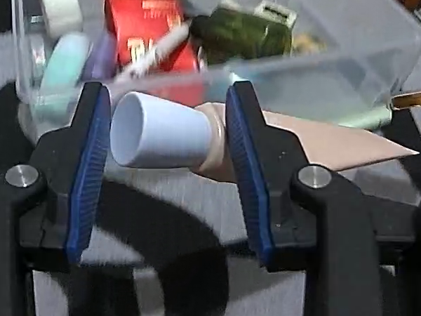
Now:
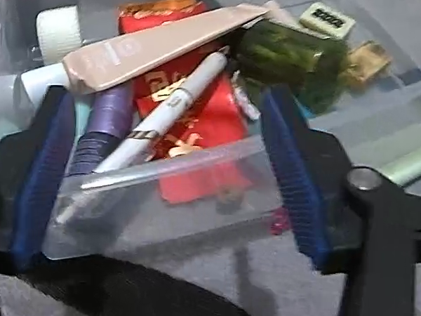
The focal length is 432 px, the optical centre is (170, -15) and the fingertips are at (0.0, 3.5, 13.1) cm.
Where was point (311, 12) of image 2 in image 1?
[262, 7]
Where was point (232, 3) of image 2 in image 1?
out of view
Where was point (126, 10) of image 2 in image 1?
out of view
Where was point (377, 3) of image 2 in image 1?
[318, 5]
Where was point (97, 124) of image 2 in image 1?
[89, 72]
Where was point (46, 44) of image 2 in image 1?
[52, 12]
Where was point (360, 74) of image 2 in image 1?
[299, 55]
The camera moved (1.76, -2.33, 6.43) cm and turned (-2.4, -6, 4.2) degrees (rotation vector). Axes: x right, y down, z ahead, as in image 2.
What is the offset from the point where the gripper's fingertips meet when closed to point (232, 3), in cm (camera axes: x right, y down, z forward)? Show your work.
Match in image 1: out of view, so can't triangulate
Depth ≈ 30.1 cm
Right of the camera = (x - centre x) × depth / focal length = (232 - 170) × 30.1 / 432 = 4.3 cm
Down from the camera = (y - centre y) × depth / focal length = (3 - (-15)) × 30.1 / 432 = 1.3 cm
From the fingertips = (right, down, depth) - fingertips = (4.3, 1.3, 30.1) - (0.0, 3.5, 13.1) = (4.3, -2.2, 17.0) cm
Would the fingertips close on that exact spot? no
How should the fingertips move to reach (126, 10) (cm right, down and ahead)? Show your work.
Match in image 1: out of view, so can't triangulate
Depth ≈ 27.3 cm
Right of the camera = (x - centre x) × depth / focal length = (126 - 170) × 27.3 / 432 = -2.8 cm
Down from the camera = (y - centre y) × depth / focal length = (10 - (-15)) × 27.3 / 432 = 1.6 cm
From the fingertips = (right, down, depth) - fingertips = (-2.8, 1.6, 27.3) - (0.0, 3.5, 13.1) = (-2.8, -1.9, 14.2) cm
Would the fingertips close on that exact spot? no
